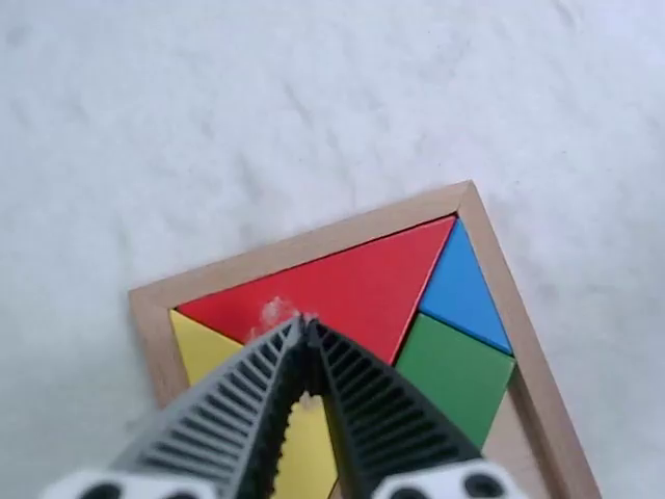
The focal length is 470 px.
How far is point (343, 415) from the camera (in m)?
0.09
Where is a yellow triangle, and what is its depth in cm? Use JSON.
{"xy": [306, 467], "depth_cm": 13.3}
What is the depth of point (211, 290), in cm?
14.1
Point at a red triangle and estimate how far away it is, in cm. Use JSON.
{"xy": [364, 290], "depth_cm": 14.5}
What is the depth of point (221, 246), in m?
0.15
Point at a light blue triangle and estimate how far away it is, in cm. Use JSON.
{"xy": [458, 300], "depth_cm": 14.7}
